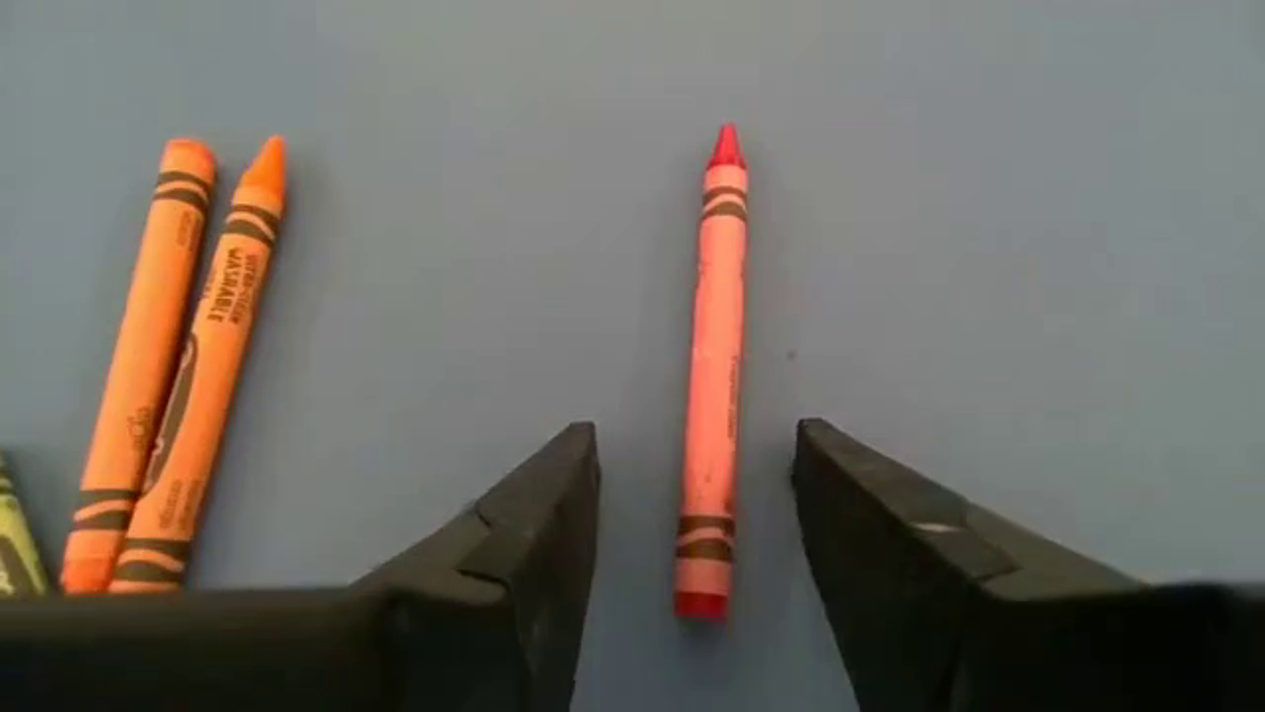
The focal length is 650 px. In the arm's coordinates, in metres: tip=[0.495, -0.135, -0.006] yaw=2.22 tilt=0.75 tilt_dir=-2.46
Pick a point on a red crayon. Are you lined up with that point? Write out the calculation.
Red crayon: pixel (704, 533)
Where the gripper would land if it went straight down: (691, 465)
Error right in the picture ≈ 0.001 m
Error up in the picture ≈ -0.013 m
Picture right, in the arm's axes = (cos(yaw), sin(yaw)) = (cos(2.22), sin(2.22)) = (-0.605, 0.797)
Picture up, in the arm's axes = (-sin(yaw), cos(yaw)) = (-0.797, -0.605)
Move = error right × picture right + error up × picture up = 0.001 × (-0.605, 0.797) + (-0.013) × (-0.797, -0.605) = (0.010, 0.009) m
New position = tip + move = (0.495, -0.135) + (0.010, 0.009) = (0.505, -0.126) m
Length of the move = √(0.010² + 0.009²) = 0.013 m
Lined up (within 0.02 m)? 0.013 < 0.02, so yes
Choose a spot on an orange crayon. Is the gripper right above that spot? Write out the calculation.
Orange crayon: pixel (151, 564)
Where the gripper would land if it went straight down: (691, 465)
Error right in the picture ≈ -0.081 m
Error up in the picture ≈ -0.018 m
Picture right, in the arm's axes = (cos(yaw), sin(yaw)) = (cos(2.22), sin(2.22)) = (-0.605, 0.797)
Picture up, in the arm's axes = (-sin(yaw), cos(yaw)) = (-0.797, -0.605)
Move = error right × picture right + error up × picture up = -0.081 × (-0.605, 0.797) + (-0.018) × (-0.797, -0.605) = (0.063, -0.054) m
New position = tip + move = (0.495, -0.135) + (0.063, -0.054) = (0.558, -0.189) m
Length of the move = √(0.063² + (-0.054)²) = 0.083 m
Lined up (within 0.02 m)? 0.083 ≥ 0.02, so no
